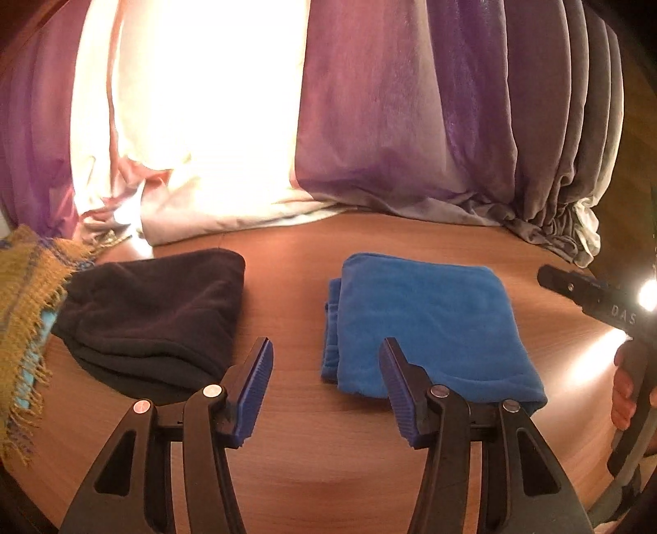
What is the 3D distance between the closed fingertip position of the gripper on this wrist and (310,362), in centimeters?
13.0

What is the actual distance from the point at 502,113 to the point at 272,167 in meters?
0.436

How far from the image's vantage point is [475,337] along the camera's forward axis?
0.765 feet

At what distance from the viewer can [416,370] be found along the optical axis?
87 mm

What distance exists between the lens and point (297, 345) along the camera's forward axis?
0.264m

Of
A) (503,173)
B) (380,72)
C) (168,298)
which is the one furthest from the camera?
(503,173)

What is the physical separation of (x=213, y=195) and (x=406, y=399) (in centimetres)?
44.0

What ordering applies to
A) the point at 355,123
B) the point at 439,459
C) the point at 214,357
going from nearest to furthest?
the point at 439,459 → the point at 214,357 → the point at 355,123

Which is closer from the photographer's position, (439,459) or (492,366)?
(439,459)

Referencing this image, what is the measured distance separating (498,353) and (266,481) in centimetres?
26.1

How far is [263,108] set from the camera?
1.090 feet

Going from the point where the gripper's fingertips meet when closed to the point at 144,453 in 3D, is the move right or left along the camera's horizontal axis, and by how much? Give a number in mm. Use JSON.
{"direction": "left", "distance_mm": 50}

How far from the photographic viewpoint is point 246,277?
0.335 metres

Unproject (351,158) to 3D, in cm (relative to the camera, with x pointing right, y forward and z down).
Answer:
(4.2, 38.3, -19.7)

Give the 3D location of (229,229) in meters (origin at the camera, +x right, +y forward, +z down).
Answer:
(-0.165, 0.405, -0.083)

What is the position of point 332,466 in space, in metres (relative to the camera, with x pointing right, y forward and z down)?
(0.006, 0.170, 0.160)

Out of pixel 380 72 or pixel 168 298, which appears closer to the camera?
pixel 168 298

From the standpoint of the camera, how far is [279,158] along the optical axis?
1.320 feet

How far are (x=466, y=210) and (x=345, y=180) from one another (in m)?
0.278

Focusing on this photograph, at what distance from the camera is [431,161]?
38.5cm

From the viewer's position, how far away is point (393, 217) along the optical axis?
0.474 m

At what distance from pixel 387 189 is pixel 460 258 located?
0.624 feet

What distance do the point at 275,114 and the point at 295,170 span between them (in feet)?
0.356

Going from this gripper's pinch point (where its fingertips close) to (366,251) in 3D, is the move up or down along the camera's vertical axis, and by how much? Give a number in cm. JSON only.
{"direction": "up", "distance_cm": 7.5}

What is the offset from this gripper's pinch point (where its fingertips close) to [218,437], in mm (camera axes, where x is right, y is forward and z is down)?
(-31, -72, 13)

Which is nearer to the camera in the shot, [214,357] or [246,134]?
[214,357]

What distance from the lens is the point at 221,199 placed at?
40.4 cm
